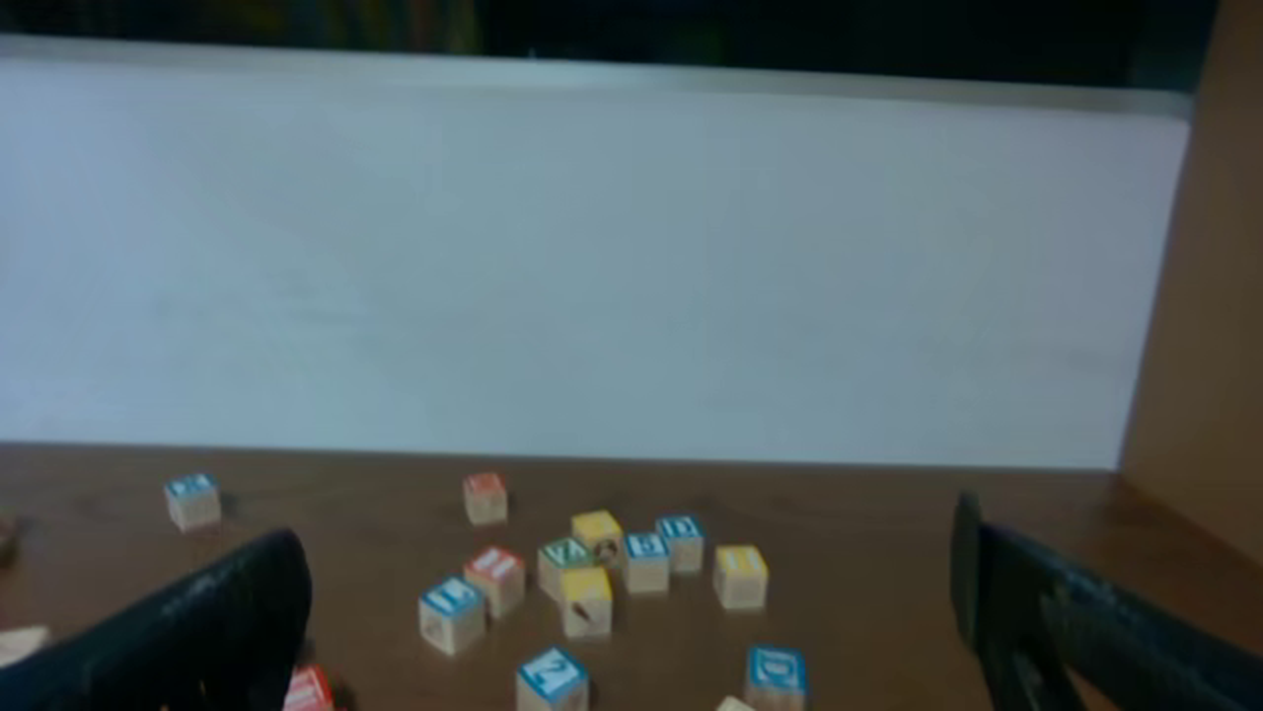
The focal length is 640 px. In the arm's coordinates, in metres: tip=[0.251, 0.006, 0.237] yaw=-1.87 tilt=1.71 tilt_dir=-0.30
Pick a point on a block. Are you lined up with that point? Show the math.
Block: pixel (549, 674)
Going straight down, the gripper lands: below the picture
Offset right in the picture ~ -0.039 m
Offset up in the picture ~ 0.207 m
Picture right, in the arm's axes = (cos(yaw), sin(yaw)) = (cos(-1.87), sin(-1.87)) = (-0.295, -0.956)
Picture up, in the arm's axes = (-sin(yaw), cos(yaw)) = (0.956, -0.295)
Move = offset right * picture right + offset up * picture up = -0.039 * (-0.295, -0.956) + 0.207 * (0.956, -0.295) = (0.209, -0.024) m
Goal = tip + move = (0.251, 0.006) + (0.209, -0.024) = (0.460, -0.018) m
Length of the move = sqrt(0.209**2 + (-0.024)**2) = 0.210 m
Lined up (within 0.02 m)? 0.210 >= 0.02, so no
